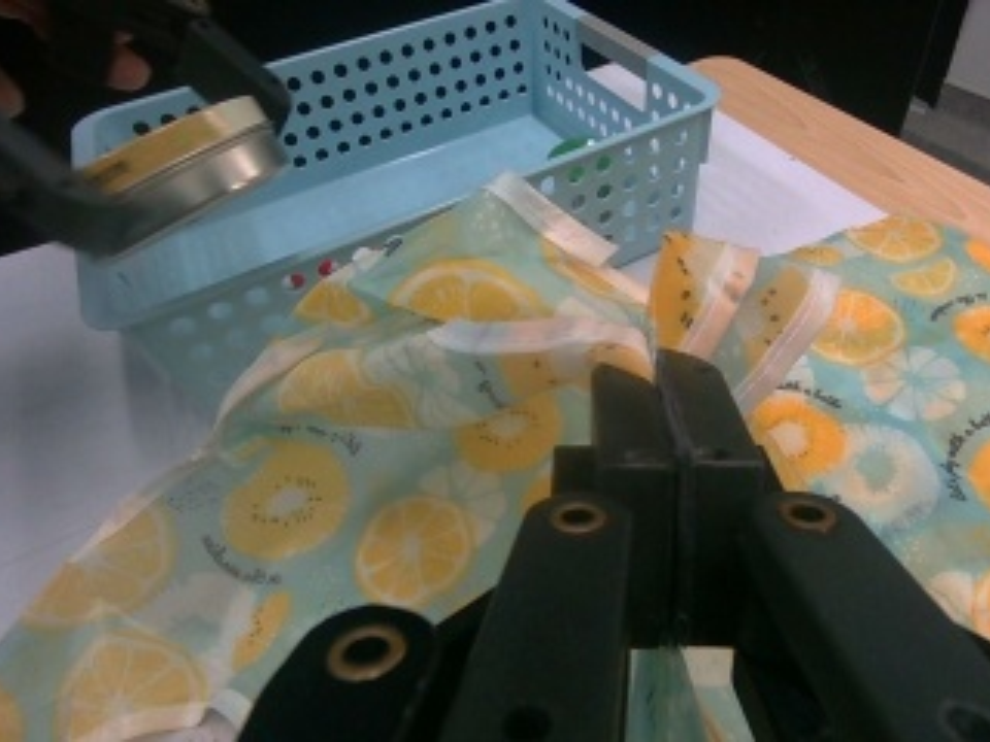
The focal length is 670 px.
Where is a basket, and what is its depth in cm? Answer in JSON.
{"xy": [443, 100], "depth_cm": 46.2}
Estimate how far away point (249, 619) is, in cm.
25.0
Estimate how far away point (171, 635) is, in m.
0.25
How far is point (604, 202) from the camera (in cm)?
33.2
